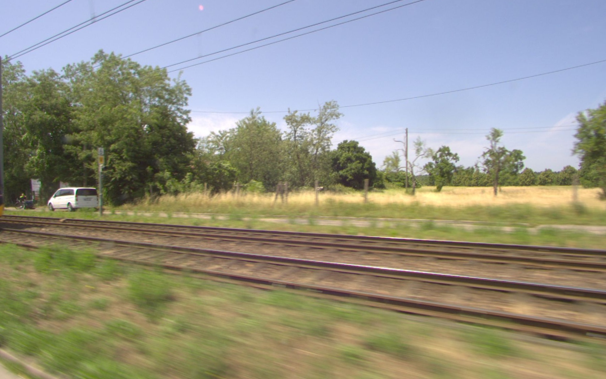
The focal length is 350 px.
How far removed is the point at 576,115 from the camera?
3124 cm

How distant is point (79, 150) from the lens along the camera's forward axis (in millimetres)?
31924

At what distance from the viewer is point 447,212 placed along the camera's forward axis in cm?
1688

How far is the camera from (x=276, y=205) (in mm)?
22124

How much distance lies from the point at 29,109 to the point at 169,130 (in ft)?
44.3

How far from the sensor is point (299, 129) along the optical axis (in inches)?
2159

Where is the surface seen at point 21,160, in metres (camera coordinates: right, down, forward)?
(-30.97, -3.07, 37.46)

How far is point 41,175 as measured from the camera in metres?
34.3

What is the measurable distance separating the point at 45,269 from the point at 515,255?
8872 millimetres

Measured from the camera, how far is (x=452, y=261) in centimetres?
719

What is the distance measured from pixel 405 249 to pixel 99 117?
1273 inches

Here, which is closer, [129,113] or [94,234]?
[94,234]

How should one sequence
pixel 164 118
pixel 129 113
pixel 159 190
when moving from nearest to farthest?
1. pixel 129 113
2. pixel 159 190
3. pixel 164 118

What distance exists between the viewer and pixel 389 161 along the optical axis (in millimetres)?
39085

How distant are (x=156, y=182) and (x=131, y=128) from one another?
5502 millimetres

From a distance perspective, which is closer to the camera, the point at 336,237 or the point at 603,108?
the point at 336,237

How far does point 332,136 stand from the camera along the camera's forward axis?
51408 millimetres

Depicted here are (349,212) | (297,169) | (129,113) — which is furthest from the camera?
(297,169)

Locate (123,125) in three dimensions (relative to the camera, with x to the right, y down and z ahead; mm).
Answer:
(-14159, -4829, 27302)

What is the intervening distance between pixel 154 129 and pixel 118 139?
443 cm

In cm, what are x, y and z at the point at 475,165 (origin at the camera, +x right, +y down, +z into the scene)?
(2476, -328, 5223)

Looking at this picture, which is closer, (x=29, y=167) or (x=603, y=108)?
(x=603, y=108)

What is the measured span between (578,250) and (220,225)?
423 inches
